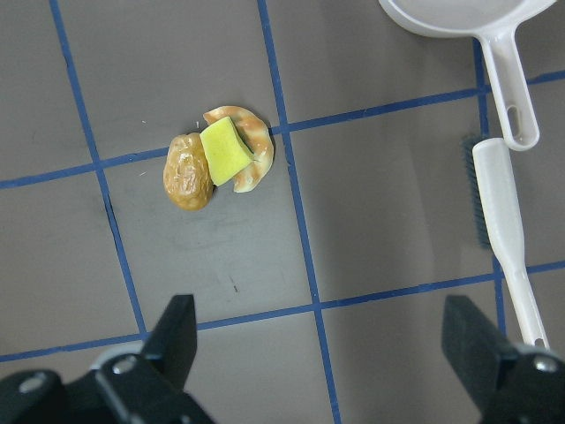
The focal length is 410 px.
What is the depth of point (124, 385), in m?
0.091
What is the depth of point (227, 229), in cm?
51.6
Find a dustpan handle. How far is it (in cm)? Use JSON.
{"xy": [521, 132], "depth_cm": 42.5}
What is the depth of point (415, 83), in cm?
48.8
